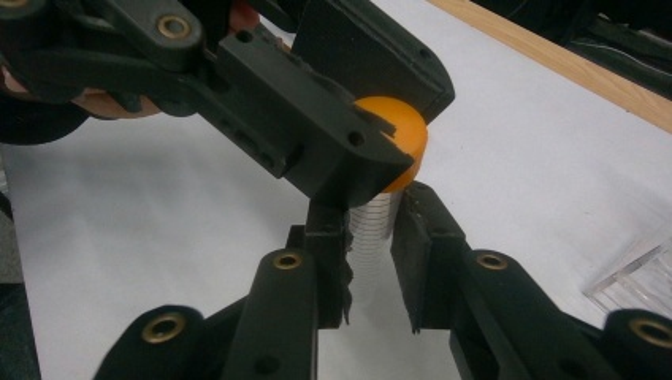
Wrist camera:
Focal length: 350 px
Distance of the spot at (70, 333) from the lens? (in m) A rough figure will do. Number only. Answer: 0.20
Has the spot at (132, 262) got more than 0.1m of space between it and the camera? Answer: Yes
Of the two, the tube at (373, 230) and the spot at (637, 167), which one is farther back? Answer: spot at (637, 167)
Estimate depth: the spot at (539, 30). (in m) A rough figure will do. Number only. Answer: 1.40
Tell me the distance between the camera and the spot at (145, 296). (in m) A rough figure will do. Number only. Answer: 0.21
